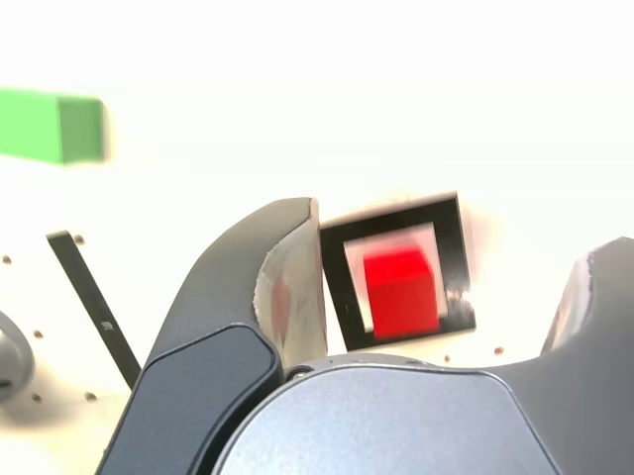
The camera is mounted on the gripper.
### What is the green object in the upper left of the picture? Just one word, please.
Block

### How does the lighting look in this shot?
It's very bright, with the white background washed out by overexposure.

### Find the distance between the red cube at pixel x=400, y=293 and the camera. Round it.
24 centimetres

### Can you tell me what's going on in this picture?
A gray two-fingered gripper is positioned over a white surface with a red block inside a black square frame, and a green block lies off to the upper left.

